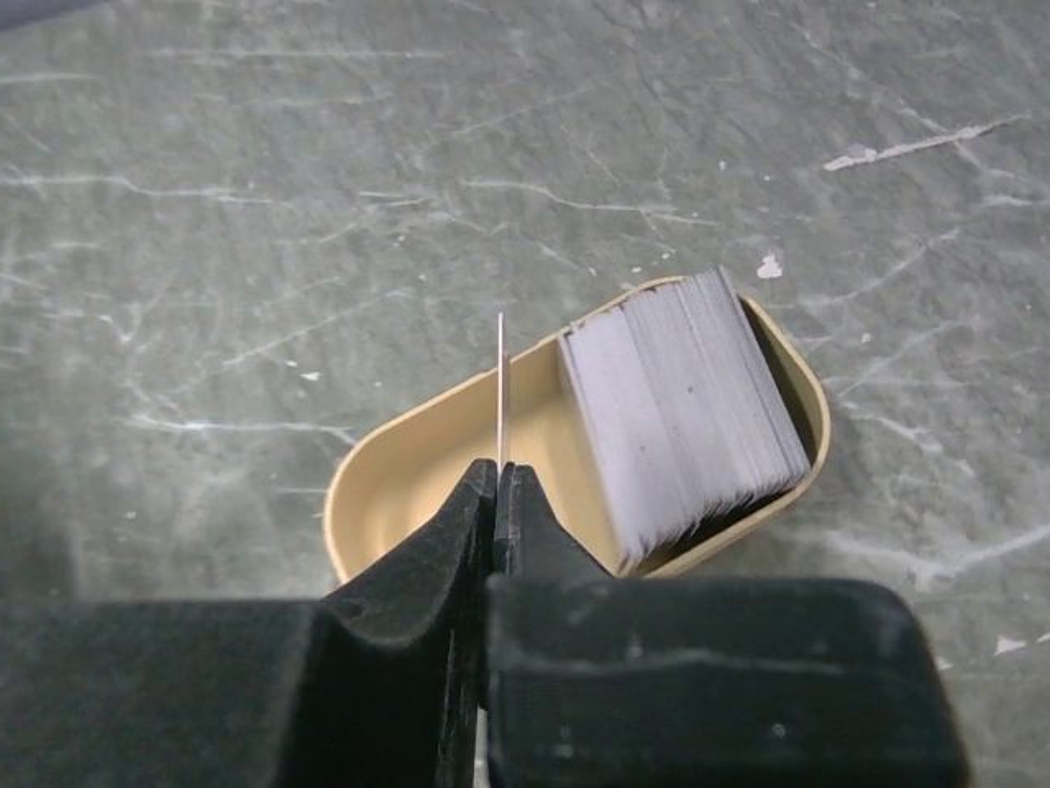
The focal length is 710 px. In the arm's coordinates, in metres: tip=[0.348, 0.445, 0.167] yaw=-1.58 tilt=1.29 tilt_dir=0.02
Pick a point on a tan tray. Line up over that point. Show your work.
Tan tray: at (401, 468)
Where the gripper would land: (557, 591)
Offset right in the image: about -0.063 m
Offset up in the image: about 0.046 m
Image right, in the arm's axes = (cos(yaw), sin(yaw)) = (cos(-1.58), sin(-1.58)) = (-0.009, -1.000)
Image up, in the arm's axes = (-sin(yaw), cos(yaw)) = (1.000, -0.009)
Move = offset right * image right + offset up * image up = -0.063 * (-0.009, -1.000) + 0.046 * (1.000, -0.009) = (0.047, 0.063) m
Goal = tip + move = (0.348, 0.445) + (0.047, 0.063) = (0.395, 0.508) m
Length of the move = sqrt(0.047^2 + 0.063^2) = 0.079 m
Lined up before moving (within 0.02 m)? 0.079 >= 0.02, so no
